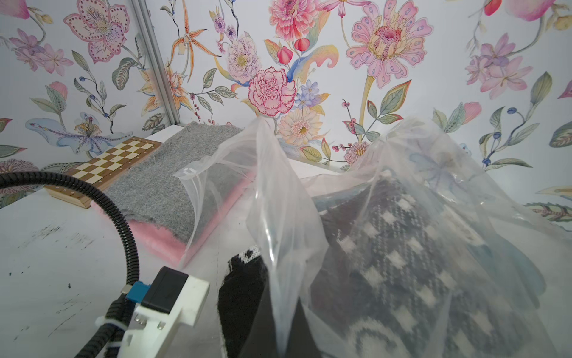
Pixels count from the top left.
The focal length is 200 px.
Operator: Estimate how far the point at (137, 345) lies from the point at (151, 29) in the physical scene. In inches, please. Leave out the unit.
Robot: 32
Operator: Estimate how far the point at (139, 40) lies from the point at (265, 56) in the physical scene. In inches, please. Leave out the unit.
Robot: 18
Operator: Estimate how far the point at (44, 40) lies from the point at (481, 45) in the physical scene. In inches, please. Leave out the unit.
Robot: 37
